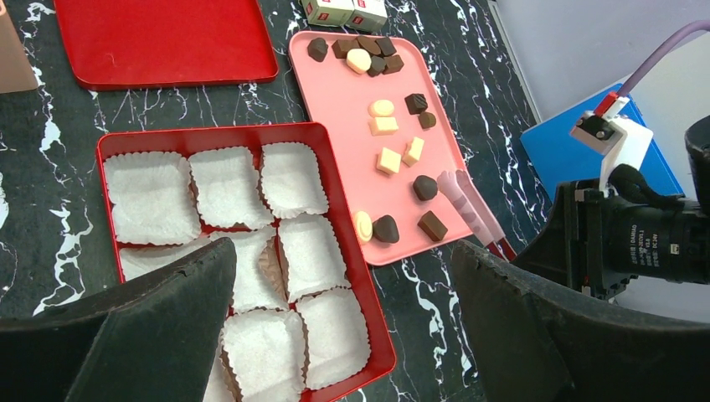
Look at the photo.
- If the gripper's lateral error is its position minus the dark chocolate at (424, 186)'s, with rightward positive in the camera view, is that error positive or negative?
= negative
- If the robot's rightward approach in the camera view was meant to end in line with the dark chocolate at (424, 186), which error did it make, stopped short or overshot?
= stopped short
